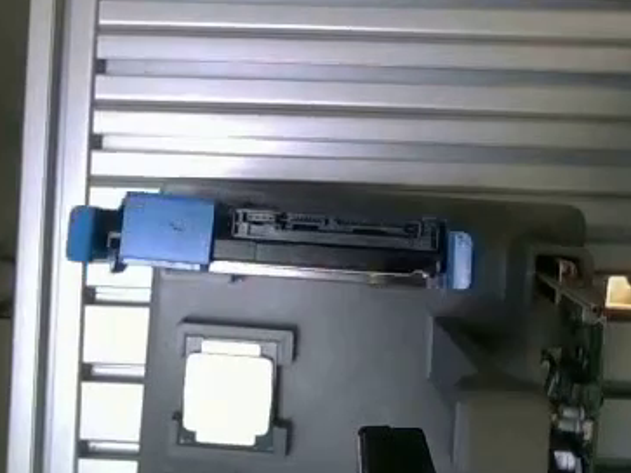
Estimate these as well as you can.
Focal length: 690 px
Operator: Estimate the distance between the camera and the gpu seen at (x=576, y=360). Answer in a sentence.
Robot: The gpu seen at (x=576, y=360) sits 0.289 metres from the camera.
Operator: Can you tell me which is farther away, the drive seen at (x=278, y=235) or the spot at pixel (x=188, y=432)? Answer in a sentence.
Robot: Comparing the drive seen at (x=278, y=235) with the spot at pixel (x=188, y=432), the object at greater depth is the spot at pixel (x=188, y=432).
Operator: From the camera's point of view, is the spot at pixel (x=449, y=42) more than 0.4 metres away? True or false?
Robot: false
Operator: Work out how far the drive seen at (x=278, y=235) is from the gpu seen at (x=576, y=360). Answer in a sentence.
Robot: Measured in 3D, the distance from the drive seen at (x=278, y=235) to the gpu seen at (x=576, y=360) is 0.160 metres.
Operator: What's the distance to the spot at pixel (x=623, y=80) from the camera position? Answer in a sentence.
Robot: The z-distance from the camera to the spot at pixel (x=623, y=80) is 0.340 metres.
